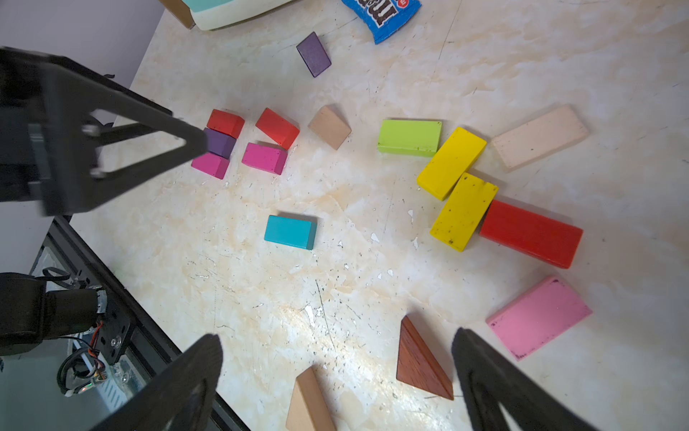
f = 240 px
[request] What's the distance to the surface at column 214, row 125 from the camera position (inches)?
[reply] Depth: 14.6 in.
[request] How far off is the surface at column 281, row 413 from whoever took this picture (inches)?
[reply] Its depth is about 10.0 in.
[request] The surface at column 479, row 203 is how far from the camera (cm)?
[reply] The camera is 20.8 cm from the surface at column 479, row 203.
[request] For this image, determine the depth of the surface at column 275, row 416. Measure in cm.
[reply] That's 25.6 cm.
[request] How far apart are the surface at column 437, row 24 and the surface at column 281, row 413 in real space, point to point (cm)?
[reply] It comes to 43.2 cm.
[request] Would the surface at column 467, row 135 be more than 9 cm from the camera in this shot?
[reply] yes
